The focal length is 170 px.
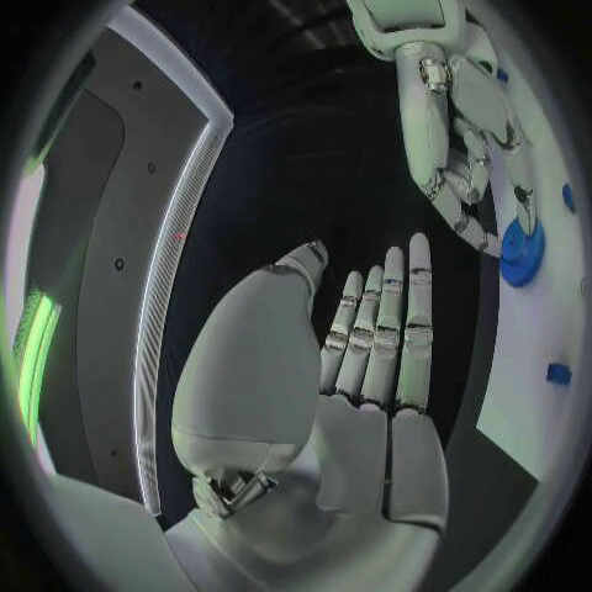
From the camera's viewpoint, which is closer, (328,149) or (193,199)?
(328,149)

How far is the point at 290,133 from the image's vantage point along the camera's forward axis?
794 mm

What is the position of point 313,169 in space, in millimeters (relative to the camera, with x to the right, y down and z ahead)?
(65, -452, 672)

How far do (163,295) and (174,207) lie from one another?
492mm

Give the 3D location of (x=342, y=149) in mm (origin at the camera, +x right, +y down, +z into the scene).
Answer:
(191, -521, 630)

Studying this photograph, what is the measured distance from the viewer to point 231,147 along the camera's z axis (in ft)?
3.421

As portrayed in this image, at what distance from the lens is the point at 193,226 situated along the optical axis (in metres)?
0.985

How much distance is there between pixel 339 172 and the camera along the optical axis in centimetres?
61.5

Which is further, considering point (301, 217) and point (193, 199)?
point (193, 199)

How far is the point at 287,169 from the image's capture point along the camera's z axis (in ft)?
2.413

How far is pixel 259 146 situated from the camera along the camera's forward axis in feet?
2.908

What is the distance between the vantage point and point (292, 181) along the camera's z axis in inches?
27.77

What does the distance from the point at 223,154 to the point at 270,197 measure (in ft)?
2.501

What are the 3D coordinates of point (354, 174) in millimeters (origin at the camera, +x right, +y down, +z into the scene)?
(221, -388, 586)

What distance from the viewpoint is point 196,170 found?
98.9 cm

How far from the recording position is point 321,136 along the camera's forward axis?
69.8 cm

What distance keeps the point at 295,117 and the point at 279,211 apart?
1.955 feet

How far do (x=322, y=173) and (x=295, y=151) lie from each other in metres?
0.233

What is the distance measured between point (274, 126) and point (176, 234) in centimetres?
86.3

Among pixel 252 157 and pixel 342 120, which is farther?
pixel 252 157

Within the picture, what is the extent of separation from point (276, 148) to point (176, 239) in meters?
0.790
